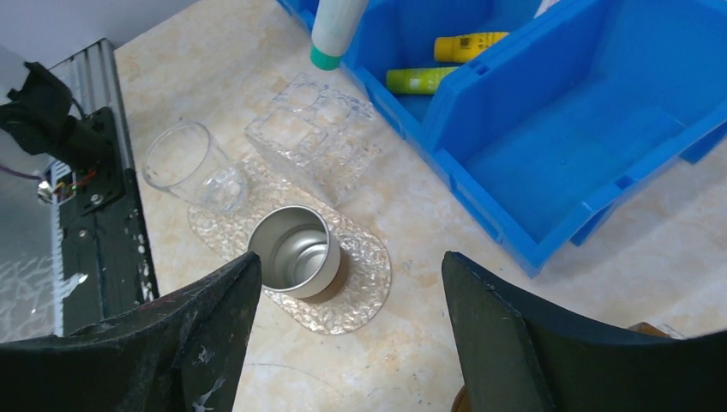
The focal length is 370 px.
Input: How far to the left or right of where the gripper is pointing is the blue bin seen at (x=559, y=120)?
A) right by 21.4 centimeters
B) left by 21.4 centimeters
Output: A)
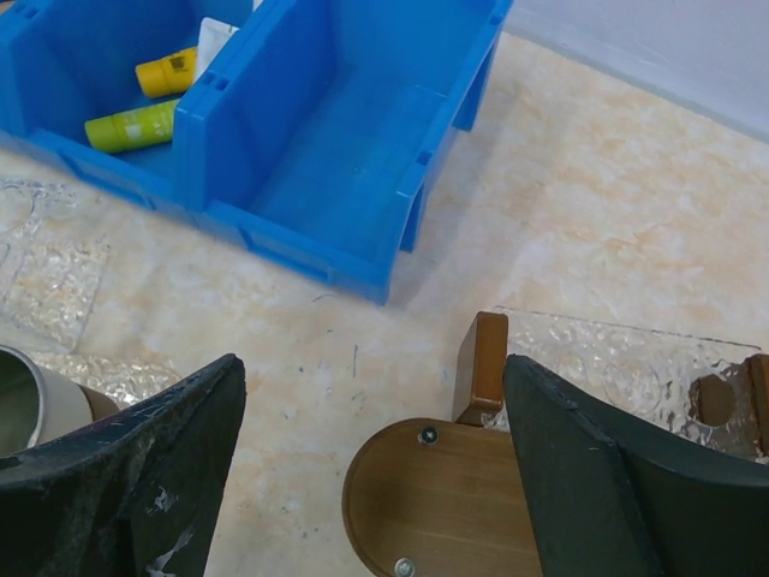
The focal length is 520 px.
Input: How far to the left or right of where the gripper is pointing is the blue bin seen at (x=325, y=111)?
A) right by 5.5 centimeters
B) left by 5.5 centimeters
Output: B)
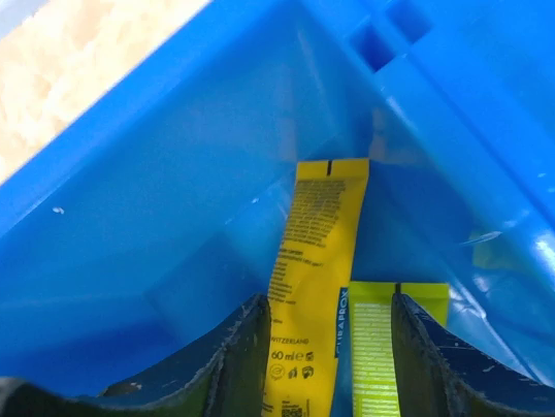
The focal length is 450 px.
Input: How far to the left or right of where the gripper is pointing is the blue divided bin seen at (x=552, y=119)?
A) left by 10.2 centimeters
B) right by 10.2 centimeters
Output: B)
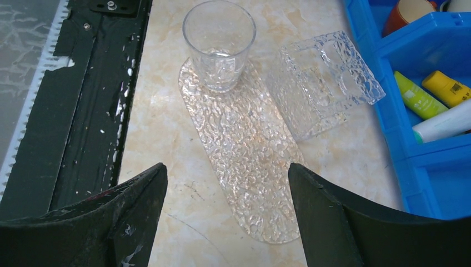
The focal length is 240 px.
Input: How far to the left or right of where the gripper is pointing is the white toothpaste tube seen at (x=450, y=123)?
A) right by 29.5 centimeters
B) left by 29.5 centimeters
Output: A)
